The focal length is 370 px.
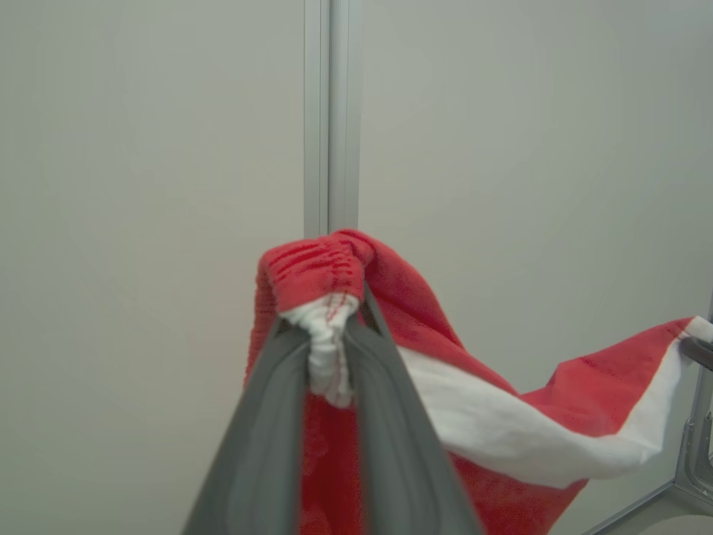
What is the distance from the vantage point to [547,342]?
611 mm

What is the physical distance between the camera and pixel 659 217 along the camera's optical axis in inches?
28.06

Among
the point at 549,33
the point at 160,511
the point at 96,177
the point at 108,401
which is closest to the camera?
the point at 96,177

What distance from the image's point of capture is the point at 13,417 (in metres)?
0.283

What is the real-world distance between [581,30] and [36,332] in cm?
76.8

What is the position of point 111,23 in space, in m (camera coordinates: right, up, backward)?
(-0.202, 0.203, -0.277)

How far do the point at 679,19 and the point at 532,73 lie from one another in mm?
428

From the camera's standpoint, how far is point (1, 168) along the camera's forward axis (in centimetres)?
25.8

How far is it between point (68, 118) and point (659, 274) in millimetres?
973

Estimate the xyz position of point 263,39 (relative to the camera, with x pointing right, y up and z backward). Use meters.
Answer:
(-0.090, 0.219, -0.336)

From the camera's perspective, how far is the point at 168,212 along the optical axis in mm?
320

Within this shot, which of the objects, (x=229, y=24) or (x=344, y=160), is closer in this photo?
(x=229, y=24)

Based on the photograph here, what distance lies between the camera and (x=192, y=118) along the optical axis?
1.044ft

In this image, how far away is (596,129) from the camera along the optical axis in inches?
22.94

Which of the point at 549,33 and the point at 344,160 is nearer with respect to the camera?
the point at 344,160

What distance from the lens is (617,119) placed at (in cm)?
60.4

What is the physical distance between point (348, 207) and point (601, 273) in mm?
503

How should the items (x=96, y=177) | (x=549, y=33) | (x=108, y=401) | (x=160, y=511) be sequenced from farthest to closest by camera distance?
(x=549, y=33)
(x=160, y=511)
(x=108, y=401)
(x=96, y=177)

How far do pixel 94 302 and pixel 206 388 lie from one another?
0.132 metres

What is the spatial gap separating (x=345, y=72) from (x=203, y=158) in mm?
177

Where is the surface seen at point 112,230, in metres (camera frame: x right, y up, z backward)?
(-0.212, 0.032, -0.301)

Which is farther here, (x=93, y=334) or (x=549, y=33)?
(x=549, y=33)

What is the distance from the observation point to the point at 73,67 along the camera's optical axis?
0.270 meters
